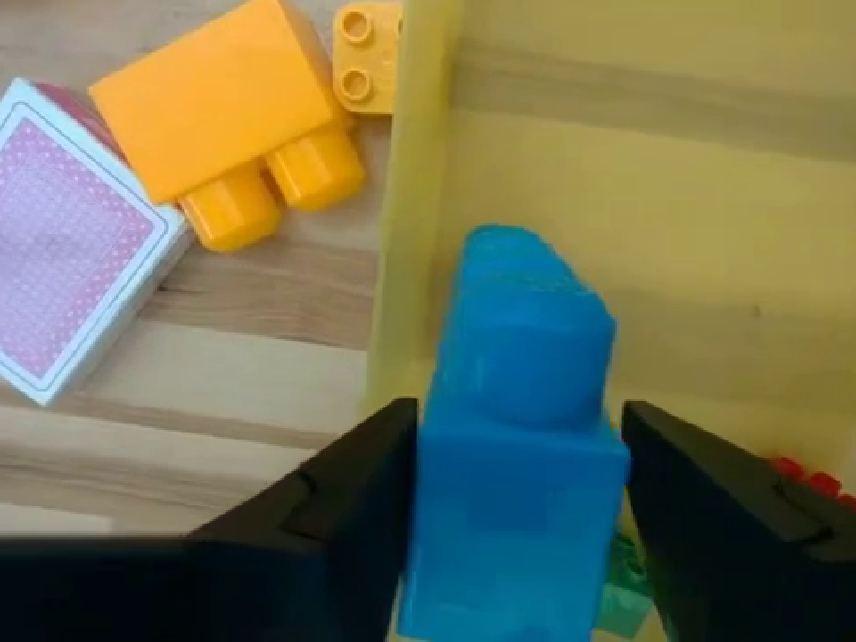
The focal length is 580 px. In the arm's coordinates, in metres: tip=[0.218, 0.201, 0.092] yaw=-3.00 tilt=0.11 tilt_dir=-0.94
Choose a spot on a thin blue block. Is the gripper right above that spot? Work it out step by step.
Thin blue block: at (525, 457)
Going straight down, the gripper lands at: (524, 421)
Error right in the picture ≈ -0.001 m
Error up in the picture ≈ 0.005 m (measured parallel to the ground, though from here the point appears below the landing spot)
Picture right, in the arm's axes = (cos(yaw), sin(yaw)) = (cos(-3.00), sin(-3.00)) = (-0.990, -0.141)
Picture up, in the arm's axes = (-sin(yaw), cos(yaw)) = (0.141, -0.990)
Move = error right · picture right + error up · picture up = -0.001 · (-0.990, -0.141) + 0.005 · (0.141, -0.990) = (0.002, -0.005) m
Goal = tip + move = (0.218, 0.201) + (0.002, -0.005) = (0.220, 0.196) m
Distance to move = √(0.002² + (-0.005)²) = 0.005 m
Lined up (within 0.02 m)? 0.005 < 0.02, so yes
